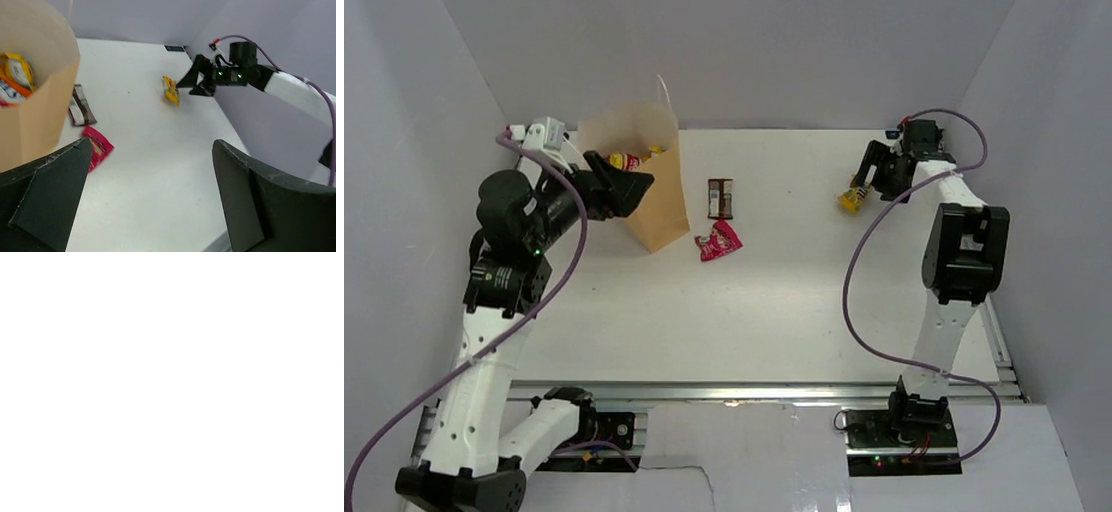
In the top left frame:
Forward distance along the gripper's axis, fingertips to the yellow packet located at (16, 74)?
0.201 metres

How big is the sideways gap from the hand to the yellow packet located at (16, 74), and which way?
Left 0.230 metres

